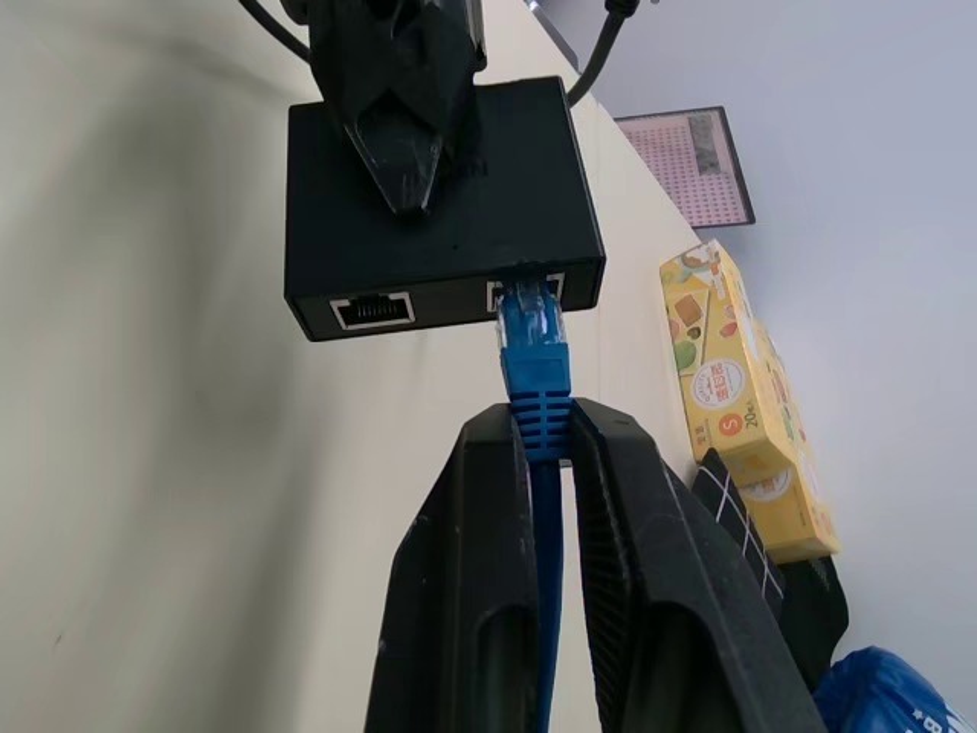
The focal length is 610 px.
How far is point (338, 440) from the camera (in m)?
0.211
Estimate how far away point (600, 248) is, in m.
0.116
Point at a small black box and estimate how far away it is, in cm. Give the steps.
Pixel: (368, 271)
Endpoints: (287, 225), (589, 191)
Apparent size = √((589 - 287)² + (225 - 191)²) = 304 px
True size ≈ 6.0 cm
Depth = focal length × true size / apparent size = 610 × 6.0 / 304 = 12.0 cm
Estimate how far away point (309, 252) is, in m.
0.115
